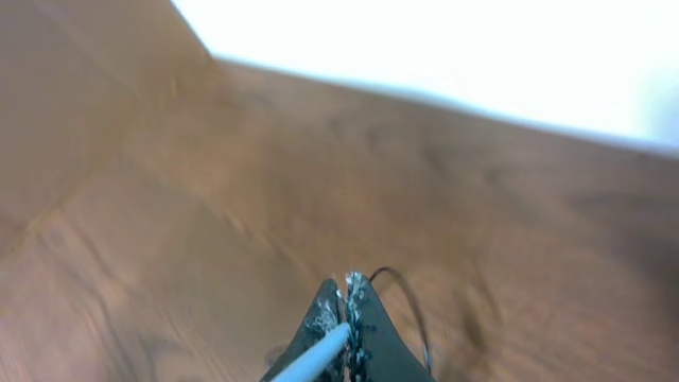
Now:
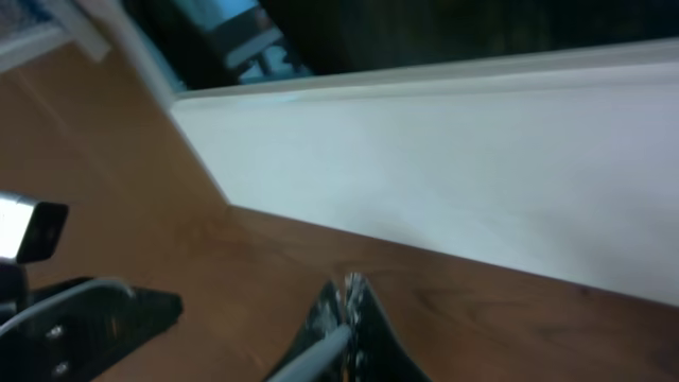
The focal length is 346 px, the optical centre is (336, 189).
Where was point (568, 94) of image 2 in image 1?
out of view
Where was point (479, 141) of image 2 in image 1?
out of view
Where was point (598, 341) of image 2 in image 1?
[656, 216]
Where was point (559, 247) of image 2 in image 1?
[635, 93]
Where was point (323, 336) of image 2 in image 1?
on the gripper
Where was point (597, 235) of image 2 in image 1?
out of view
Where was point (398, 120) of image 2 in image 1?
out of view
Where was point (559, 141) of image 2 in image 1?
out of view
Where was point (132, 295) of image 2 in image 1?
moved
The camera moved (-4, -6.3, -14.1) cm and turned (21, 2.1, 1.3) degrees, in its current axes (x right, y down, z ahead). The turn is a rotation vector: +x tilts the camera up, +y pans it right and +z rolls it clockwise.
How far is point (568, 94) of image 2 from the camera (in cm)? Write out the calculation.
In image 1: out of view, so can't triangulate
Depth by eye ≈ 40.4 cm
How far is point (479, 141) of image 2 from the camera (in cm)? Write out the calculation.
In image 1: out of view, so can't triangulate
Depth by eye ≈ 50.4 cm
